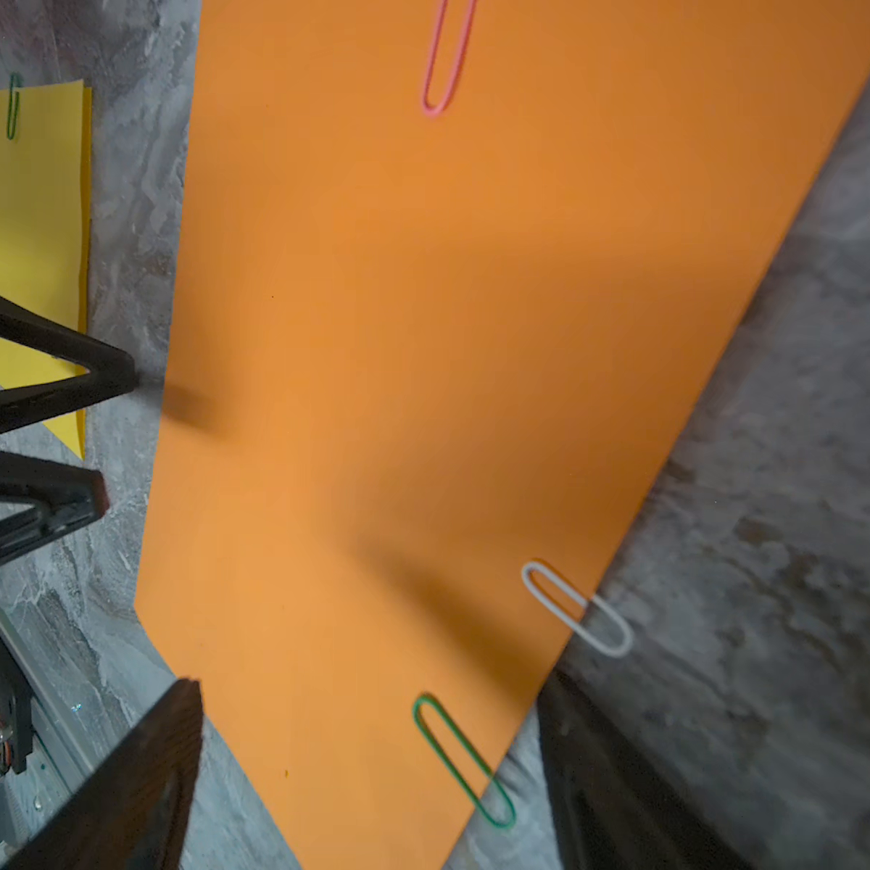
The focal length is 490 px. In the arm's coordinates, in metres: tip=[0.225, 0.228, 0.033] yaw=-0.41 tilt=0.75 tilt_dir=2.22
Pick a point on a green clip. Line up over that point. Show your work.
Green clip: pixel (463, 760)
Spot straight below the gripper: (439, 654)
Error right in the image ≈ 0.006 m
Error up in the image ≈ -0.022 m
Image right, in the arm's axes = (cos(yaw), sin(yaw)) = (cos(-0.41), sin(-0.41)) = (0.917, -0.399)
Image up, in the arm's axes = (-sin(yaw), cos(yaw)) = (0.399, 0.917)
Move = error right × image right + error up × image up = 0.006 × (0.917, -0.399) + (-0.022) × (0.399, 0.917) = (-0.003, -0.023) m
New position = tip + move = (0.225, 0.228) + (-0.003, -0.023) = (0.222, 0.205) m
Distance to move = √((-0.003)² + (-0.023)²) = 0.023 m
Already lined up (within 0.02 m)? 0.023 ≥ 0.02, so no
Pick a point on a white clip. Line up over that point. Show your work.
White clip: pixel (577, 607)
Spot straight below the gripper: (439, 654)
Error right in the image ≈ 0.029 m
Error up in the image ≈ 0.020 m
Image right, in the arm's axes = (cos(yaw), sin(yaw)) = (cos(-0.41), sin(-0.41)) = (0.917, -0.399)
Image up, in the arm's axes = (-sin(yaw), cos(yaw)) = (0.399, 0.917)
Move = error right × image right + error up × image up = 0.029 × (0.917, -0.399) + 0.020 × (0.399, 0.917) = (0.035, 0.007) m
New position = tip + move = (0.225, 0.228) + (0.035, 0.007) = (0.260, 0.235) m
Distance to move = √(0.035² + 0.007²) = 0.036 m
Already lined up (within 0.02 m)? 0.036 ≥ 0.02, so no
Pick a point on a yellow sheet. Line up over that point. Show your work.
Yellow sheet: pixel (19, 211)
Spot straight below the gripper: (439, 654)
Error right in the image ≈ -0.247 m
Error up in the image ≈ 0.132 m
Image right, in the arm's axes = (cos(yaw), sin(yaw)) = (cos(-0.41), sin(-0.41)) = (0.917, -0.399)
Image up, in the arm's axes = (-sin(yaw), cos(yaw)) = (0.399, 0.917)
Move = error right × image right + error up × image up = -0.247 × (0.917, -0.399) + 0.132 × (0.399, 0.917) = (-0.174, 0.220) m
New position = tip + move = (0.225, 0.228) + (-0.174, 0.220) = (0.051, 0.448) m
Distance to move = √((-0.174)² + 0.220²) = 0.280 m
Already lined up (within 0.02 m)? 0.280 ≥ 0.02, so no
